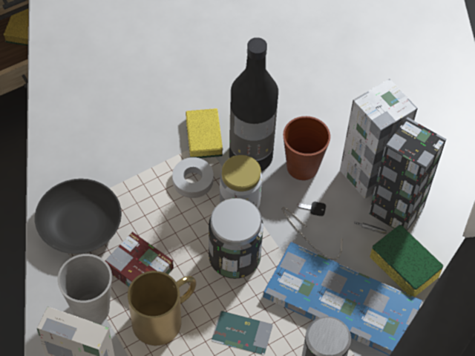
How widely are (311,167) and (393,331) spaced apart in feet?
1.00

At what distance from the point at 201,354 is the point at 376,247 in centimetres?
32.8

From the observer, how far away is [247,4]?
2.07 meters

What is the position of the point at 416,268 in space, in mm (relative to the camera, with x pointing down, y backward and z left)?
(143, -1743, -283)

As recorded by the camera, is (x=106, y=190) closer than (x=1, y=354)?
Yes

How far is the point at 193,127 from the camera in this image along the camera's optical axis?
1.89 m

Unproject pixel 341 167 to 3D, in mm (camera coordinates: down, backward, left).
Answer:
(-17, -1867, -177)

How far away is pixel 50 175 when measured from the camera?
6.115 ft

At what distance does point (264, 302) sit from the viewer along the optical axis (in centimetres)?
174.8

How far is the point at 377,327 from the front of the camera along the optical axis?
1.71 metres

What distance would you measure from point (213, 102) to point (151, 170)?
0.18m

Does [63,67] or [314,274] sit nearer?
[314,274]

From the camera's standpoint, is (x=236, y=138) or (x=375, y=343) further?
(x=236, y=138)

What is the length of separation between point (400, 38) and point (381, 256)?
0.48m

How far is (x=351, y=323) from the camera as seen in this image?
1.71 m

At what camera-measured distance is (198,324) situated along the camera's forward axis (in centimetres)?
172.5

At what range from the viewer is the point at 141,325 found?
165.1cm
